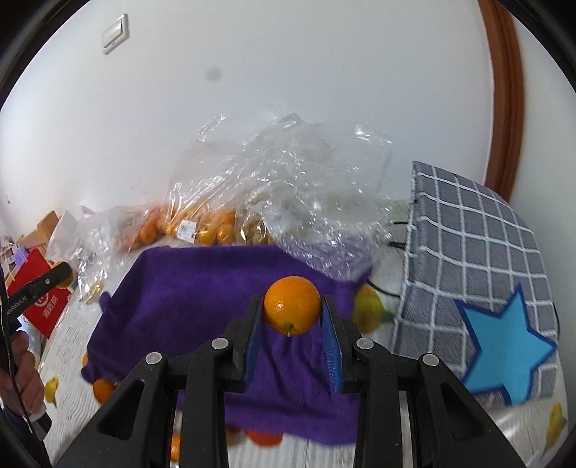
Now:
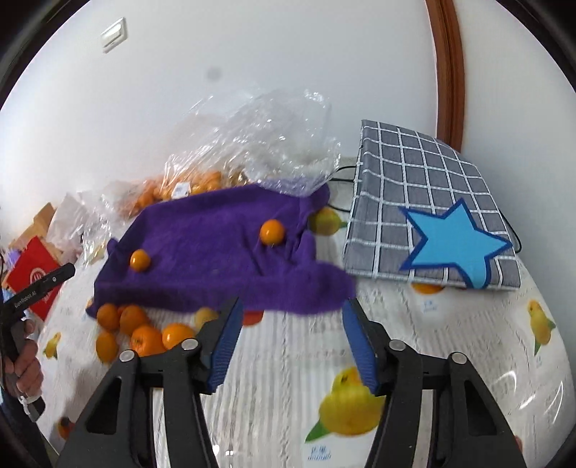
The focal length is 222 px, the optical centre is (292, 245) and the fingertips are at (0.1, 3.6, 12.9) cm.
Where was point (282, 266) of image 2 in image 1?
[309, 384]
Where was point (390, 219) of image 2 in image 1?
[444, 321]
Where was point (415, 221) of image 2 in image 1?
[471, 323]
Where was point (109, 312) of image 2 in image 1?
[105, 388]
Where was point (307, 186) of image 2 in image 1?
[348, 268]
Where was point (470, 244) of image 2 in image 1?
[520, 353]
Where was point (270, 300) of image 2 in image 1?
[292, 422]
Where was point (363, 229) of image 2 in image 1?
[413, 335]
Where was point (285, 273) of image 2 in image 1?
[312, 395]
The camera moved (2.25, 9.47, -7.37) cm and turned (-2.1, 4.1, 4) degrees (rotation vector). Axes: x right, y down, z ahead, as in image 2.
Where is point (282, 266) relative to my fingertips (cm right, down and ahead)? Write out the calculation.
In image 1: (309, 384)
Lens distortion: too large to triangulate
Depth by eye ~ 25.0 cm
Right of the camera = (x - centre x) * depth / focal length = (282 - 292) * 25.0 / 222 = -1.1 cm
Down from the camera = (y - centre y) * depth / focal length = (266 - 245) * 25.0 / 222 = 2.4 cm
From the fingertips = (right, down, depth) - fingertips = (-1.1, 2.4, 25.0) - (0.1, 3.6, 12.9) = (-1.2, -1.2, 12.1) cm
Between the fingers? no
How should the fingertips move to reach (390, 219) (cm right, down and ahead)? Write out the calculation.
In image 1: (444, 321)
Lens distortion: too large to triangulate
Depth by eye ~ 26.9 cm
Right of the camera ~ 12.8 cm
Down from the camera ~ -3.3 cm
From the fingertips = (right, down, depth) - fingertips = (12.8, -3.3, 26.9) - (0.1, 3.6, 12.9) = (12.7, -6.9, 14.0) cm
Between the fingers? no
